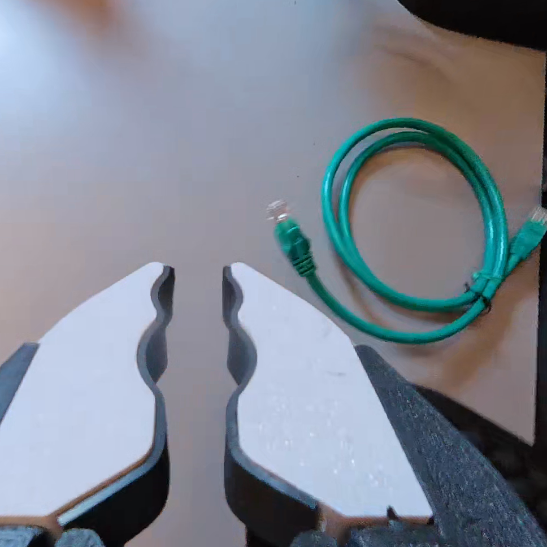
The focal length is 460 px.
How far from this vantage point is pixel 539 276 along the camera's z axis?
33.1 cm

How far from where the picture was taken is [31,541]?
53mm

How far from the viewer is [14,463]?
63 mm

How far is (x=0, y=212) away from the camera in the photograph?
0.220 m

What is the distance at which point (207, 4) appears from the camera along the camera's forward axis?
29.7cm

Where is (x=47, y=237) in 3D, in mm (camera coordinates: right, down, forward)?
(-121, -18, 225)

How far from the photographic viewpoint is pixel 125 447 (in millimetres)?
68

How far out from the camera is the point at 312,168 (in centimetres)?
29.0

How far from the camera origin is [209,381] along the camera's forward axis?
23.4cm

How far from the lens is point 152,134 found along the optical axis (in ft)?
0.856
